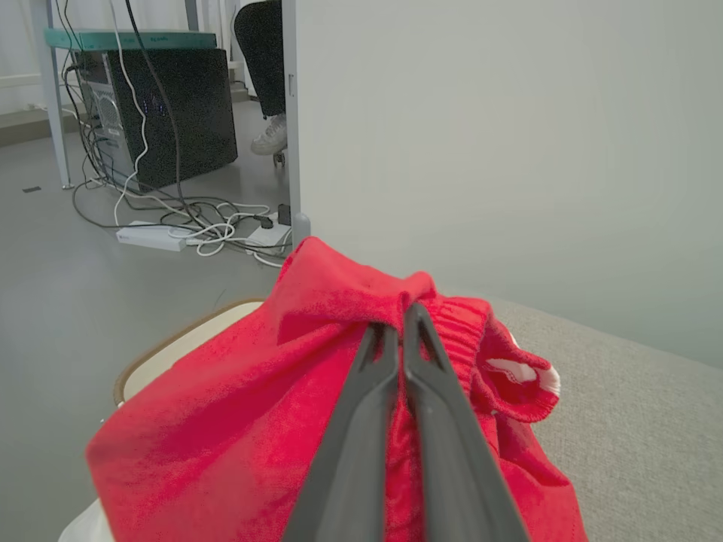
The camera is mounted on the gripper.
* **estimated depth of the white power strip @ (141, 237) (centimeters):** 131
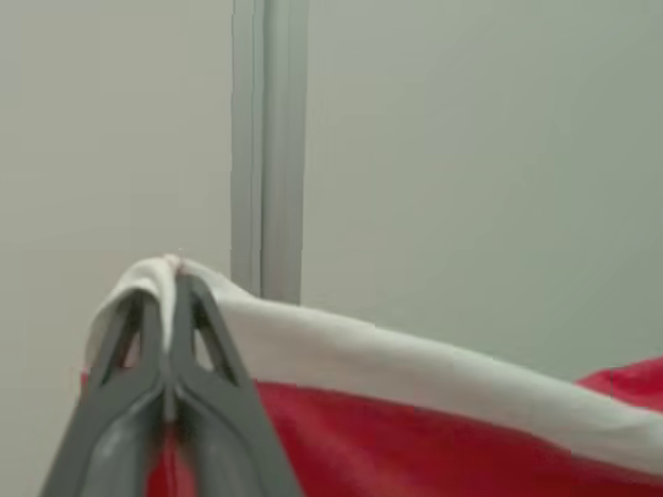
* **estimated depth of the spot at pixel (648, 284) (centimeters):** 78
